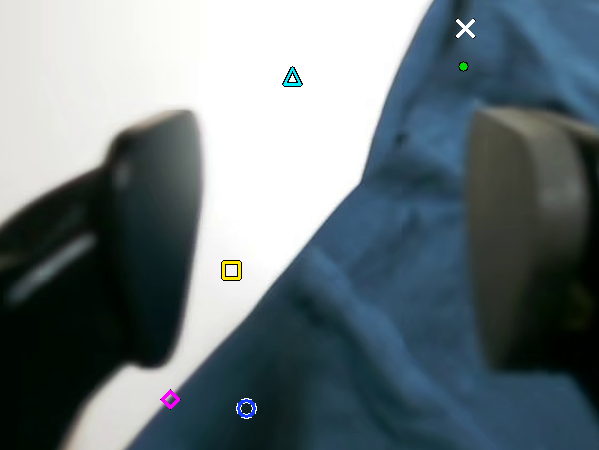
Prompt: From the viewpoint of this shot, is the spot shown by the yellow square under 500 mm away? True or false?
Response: True

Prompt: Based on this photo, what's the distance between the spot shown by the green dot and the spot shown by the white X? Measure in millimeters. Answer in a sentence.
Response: As the crow flies, the spot shown by the green dot to the spot shown by the white X is 19 mm.

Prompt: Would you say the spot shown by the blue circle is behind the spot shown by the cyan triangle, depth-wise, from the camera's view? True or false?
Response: False

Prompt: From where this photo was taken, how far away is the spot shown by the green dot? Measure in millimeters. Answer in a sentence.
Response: The camera is separated from the spot shown by the green dot by 239 mm.

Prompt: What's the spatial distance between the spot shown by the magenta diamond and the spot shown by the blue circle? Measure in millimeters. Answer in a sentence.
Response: The spot shown by the magenta diamond and the spot shown by the blue circle sit about 24 mm from each other.

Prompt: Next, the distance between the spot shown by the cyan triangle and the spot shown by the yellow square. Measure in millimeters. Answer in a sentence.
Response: A straight line from the spot shown by the cyan triangle to the spot shown by the yellow square would be 77 mm long.

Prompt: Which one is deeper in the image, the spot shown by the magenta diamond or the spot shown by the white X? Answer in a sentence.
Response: Of the spot shown by the white X and the spot shown by the magenta diamond, the more remote from the camera is the spot shown by the white X.

